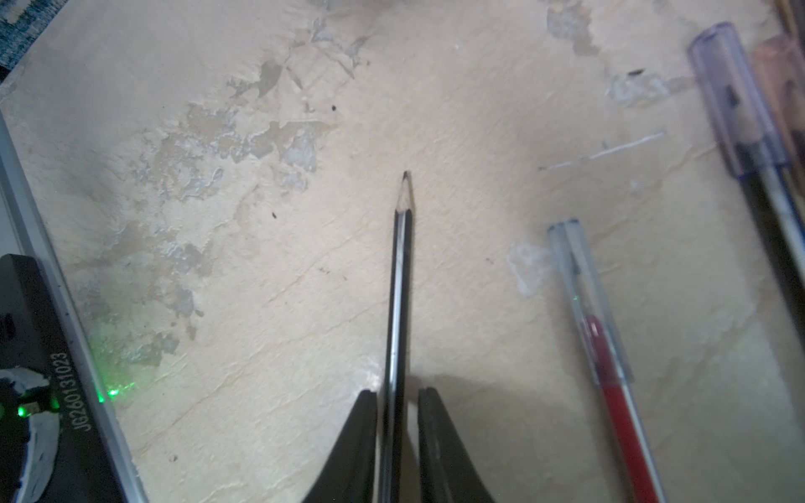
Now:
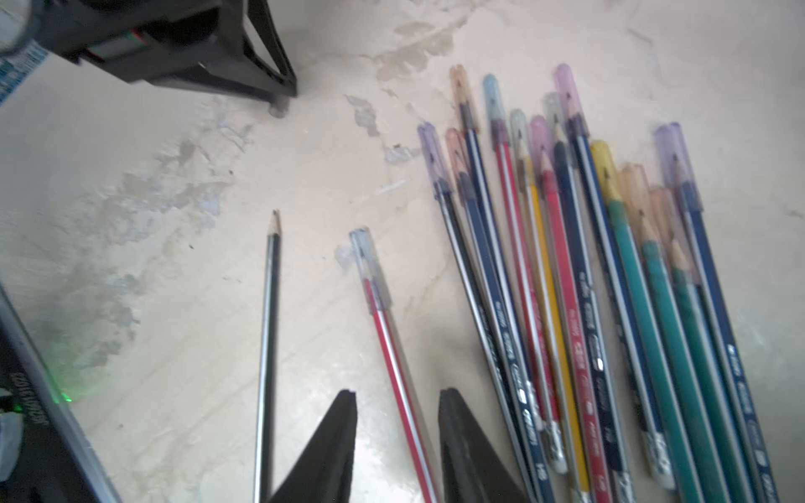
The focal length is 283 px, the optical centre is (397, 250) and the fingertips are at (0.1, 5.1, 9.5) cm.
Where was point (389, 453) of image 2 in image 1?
out of view
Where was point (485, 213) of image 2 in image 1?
out of view
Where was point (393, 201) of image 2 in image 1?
[630, 173]
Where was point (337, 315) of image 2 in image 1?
[516, 364]
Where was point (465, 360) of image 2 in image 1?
out of view
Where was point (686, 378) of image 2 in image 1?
out of view
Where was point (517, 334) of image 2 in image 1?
out of view
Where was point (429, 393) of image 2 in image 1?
out of view
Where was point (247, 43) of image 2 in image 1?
out of view
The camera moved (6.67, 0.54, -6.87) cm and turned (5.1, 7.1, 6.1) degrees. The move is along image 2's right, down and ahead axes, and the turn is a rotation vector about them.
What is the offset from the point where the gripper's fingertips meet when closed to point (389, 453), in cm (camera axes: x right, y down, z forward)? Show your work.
Match in image 1: out of view, so can't triangulate
Depth ≈ 14.2 cm
Right of the camera ≈ -0.4 cm
Down from the camera ≈ 9.5 cm
Offset = (right, down, depth) - fingertips = (-0.4, 9.5, 14.2) - (0.1, 5.1, 9.5) = (-0.5, 4.4, 4.7) cm
Is that point where the fingertips would close? no
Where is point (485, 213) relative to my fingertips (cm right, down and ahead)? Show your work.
Match in image 1: out of view, so can't triangulate
Depth ≈ 15.7 cm
Right of the camera ≈ 4.9 cm
Down from the camera ≈ -1.9 cm
Offset = (right, down, depth) - fingertips = (4.9, -1.9, 15.7) - (0.1, 5.1, 9.5) = (4.8, -7.0, 6.2) cm
Is that point where the fingertips would close? no
